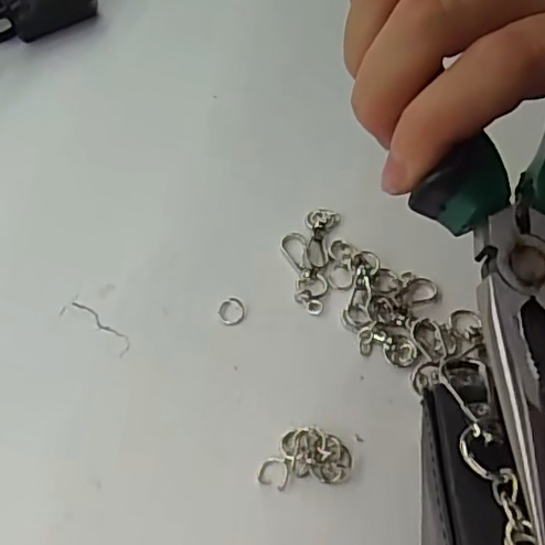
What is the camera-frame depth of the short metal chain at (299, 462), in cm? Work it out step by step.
Edges: (257, 470), (353, 461)
Actual size parallel to the image plane ≈ 4.0 cm
Apparent size = sqrt((353 - 257)^2 + (470 - 461)^2) = 96 px
Focal length ≈ 640 px
Distance from the camera = focal length * actual size / apparent size = 640 * 4.0 / 96 = 26.7 cm
